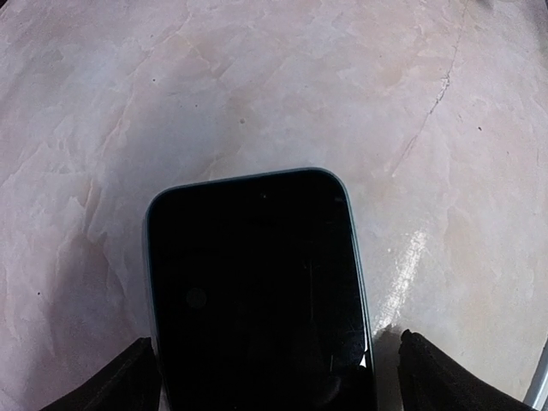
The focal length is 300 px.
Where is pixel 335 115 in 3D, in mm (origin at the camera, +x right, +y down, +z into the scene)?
(25, -38, 121)

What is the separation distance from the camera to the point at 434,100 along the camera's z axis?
0.404ft

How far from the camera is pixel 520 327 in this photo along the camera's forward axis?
0.314 ft

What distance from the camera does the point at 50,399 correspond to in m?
0.089

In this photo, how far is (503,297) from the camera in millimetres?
100

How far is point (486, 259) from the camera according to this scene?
0.104 metres

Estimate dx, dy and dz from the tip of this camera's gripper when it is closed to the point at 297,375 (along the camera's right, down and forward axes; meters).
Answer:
(0.006, 0.004, -0.007)

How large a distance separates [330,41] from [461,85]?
0.071m

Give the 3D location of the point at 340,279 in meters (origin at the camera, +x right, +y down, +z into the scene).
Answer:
(0.021, 0.024, 0.095)

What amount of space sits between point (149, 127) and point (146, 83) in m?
0.026

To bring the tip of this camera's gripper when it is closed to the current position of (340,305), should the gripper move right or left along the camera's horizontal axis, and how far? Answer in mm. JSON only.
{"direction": "right", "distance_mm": 20}

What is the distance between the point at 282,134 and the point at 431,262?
0.253ft

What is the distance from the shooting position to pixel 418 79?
0.126 m

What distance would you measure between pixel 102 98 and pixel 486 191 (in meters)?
0.185

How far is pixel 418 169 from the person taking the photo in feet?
0.375

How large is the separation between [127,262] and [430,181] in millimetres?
125

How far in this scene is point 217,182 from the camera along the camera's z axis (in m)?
0.105

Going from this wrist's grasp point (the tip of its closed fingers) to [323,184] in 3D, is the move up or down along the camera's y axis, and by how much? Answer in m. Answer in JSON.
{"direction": "up", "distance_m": 0.058}

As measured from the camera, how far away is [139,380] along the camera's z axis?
0.079 m

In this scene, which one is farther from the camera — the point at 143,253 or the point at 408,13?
the point at 408,13

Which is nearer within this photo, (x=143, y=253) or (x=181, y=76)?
(x=143, y=253)

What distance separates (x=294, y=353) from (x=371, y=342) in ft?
0.097

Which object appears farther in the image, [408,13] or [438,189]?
[408,13]

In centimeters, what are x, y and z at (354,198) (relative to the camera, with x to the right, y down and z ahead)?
(3.0, -0.3, 11.1)

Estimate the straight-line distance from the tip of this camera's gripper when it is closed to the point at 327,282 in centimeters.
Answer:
3.1
